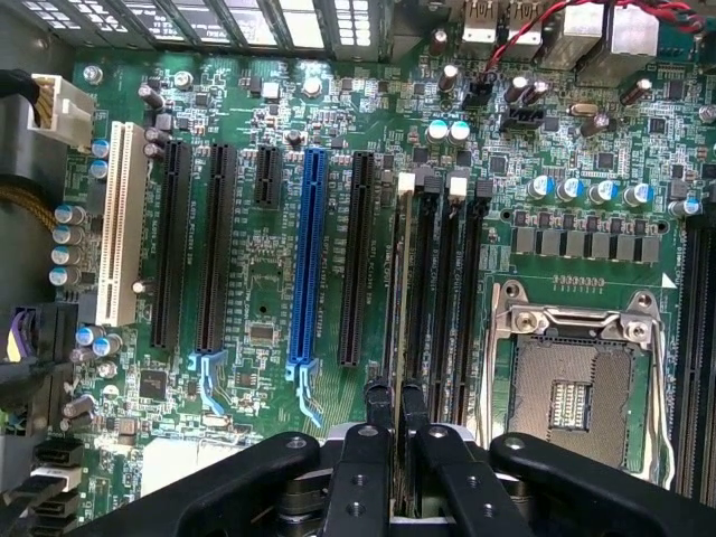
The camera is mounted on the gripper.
What depth does the camera see the spot at pixel 384,54 at?
Answer:
0.186 m
Work out how far the open processor socket at 576,386 is from the camera's viewpoint.
Answer:
0.185 m
How far is it from the spot at pixel 496,416 over to the open processor socket at 576,386?
Answer:
0.036 m
Estimate depth: the spot at pixel 107,96.
Answer:
0.197 m
So is the spot at pixel 244,391 further from the camera than 0.1 m, would you say?
Answer:
yep
